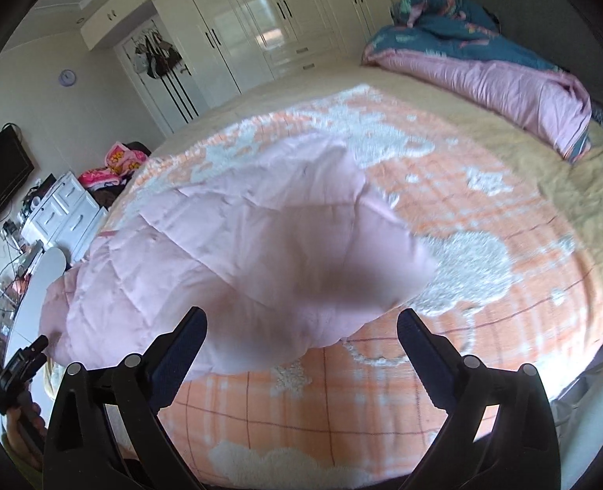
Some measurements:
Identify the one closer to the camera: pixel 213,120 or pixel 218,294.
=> pixel 218,294
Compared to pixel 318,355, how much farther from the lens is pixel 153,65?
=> about 182.0 cm
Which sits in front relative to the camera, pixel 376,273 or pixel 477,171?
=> pixel 376,273
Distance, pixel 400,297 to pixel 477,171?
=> about 26.9 cm
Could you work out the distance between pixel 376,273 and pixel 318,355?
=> about 11.2 cm
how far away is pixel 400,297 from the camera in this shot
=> about 12.4 cm
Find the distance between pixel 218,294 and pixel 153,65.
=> about 354.2 cm
